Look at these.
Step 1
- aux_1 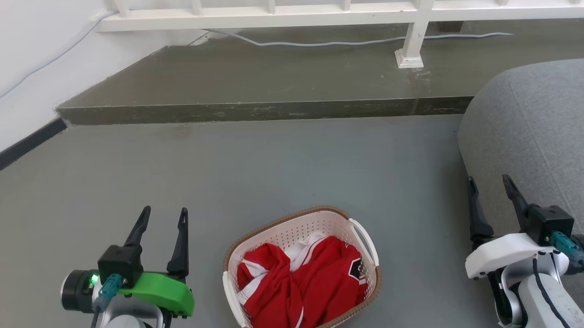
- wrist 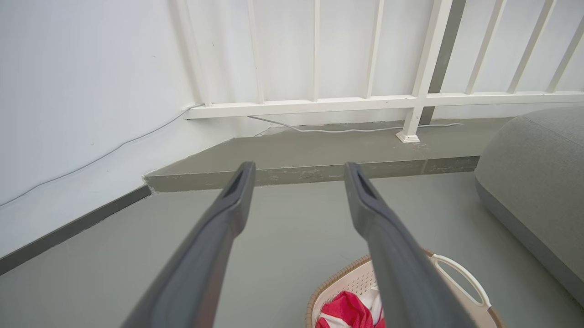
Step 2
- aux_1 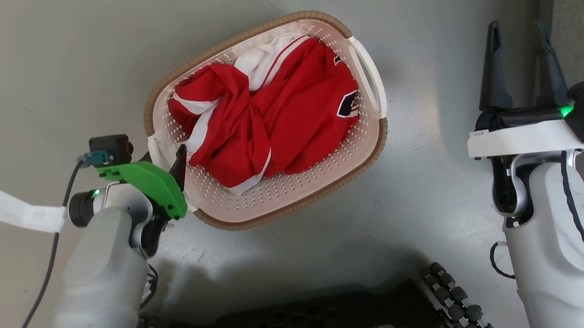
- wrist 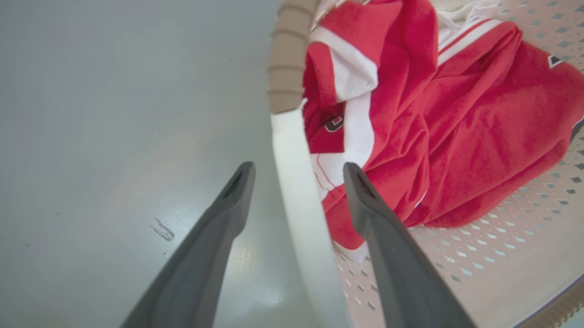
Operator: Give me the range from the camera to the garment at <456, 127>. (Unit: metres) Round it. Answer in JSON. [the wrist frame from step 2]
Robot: {"result_m": 0.17}
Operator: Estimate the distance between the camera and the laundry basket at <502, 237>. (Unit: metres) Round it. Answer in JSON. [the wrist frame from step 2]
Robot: {"result_m": 0.18}
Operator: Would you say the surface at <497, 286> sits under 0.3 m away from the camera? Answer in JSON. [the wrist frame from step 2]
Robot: {"result": true}
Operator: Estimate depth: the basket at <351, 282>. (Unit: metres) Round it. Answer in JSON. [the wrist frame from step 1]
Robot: {"result_m": 0.43}
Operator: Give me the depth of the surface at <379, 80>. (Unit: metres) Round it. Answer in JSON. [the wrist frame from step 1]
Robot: {"result_m": 1.01}
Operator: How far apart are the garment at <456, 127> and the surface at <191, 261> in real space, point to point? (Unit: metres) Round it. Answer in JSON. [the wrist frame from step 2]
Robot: {"result_m": 0.20}
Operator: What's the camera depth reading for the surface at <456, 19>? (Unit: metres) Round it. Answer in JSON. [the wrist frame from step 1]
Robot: {"result_m": 0.84}
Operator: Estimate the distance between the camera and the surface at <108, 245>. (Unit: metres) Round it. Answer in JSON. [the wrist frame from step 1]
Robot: {"result_m": 0.63}
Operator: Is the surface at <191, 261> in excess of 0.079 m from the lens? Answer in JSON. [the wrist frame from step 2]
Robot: {"result": false}
